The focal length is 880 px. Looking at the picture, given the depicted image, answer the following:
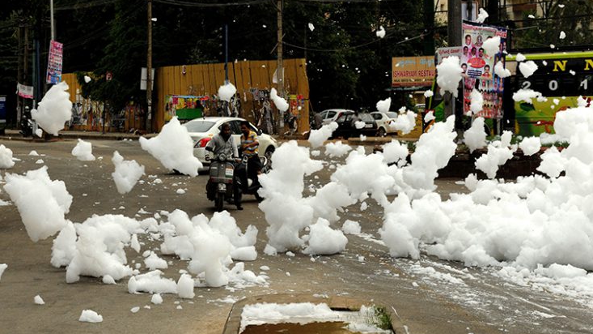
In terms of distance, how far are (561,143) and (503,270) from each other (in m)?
13.2

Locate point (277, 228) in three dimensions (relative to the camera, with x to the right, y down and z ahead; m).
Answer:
(-0.26, 0.81, 11.68)

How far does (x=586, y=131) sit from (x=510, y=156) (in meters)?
4.11

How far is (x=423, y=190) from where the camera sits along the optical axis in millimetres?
14146

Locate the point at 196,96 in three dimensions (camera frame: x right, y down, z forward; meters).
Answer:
(-5.89, -4.16, 51.47)

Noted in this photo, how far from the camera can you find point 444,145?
13.6 metres

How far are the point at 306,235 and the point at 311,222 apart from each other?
517 mm

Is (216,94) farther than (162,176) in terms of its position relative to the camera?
Yes

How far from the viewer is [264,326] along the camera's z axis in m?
7.22

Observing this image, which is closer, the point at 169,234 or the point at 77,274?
the point at 77,274

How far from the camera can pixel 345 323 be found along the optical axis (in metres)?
7.30

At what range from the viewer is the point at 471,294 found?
889cm

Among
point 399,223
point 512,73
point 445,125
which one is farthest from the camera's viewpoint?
point 512,73

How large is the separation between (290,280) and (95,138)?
3972 cm

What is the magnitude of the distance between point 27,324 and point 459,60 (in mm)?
12691

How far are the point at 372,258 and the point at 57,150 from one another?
2084cm

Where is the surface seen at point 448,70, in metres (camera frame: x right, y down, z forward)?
(2.92, -1.84, 16.82)

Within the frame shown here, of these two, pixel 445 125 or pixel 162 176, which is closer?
pixel 445 125

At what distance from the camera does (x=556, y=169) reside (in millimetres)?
12842

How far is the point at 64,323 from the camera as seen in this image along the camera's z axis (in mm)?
7504

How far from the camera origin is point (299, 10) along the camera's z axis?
4917cm

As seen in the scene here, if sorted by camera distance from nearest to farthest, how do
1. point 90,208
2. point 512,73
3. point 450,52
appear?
point 90,208, point 450,52, point 512,73

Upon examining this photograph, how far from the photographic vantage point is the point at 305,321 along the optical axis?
7389mm
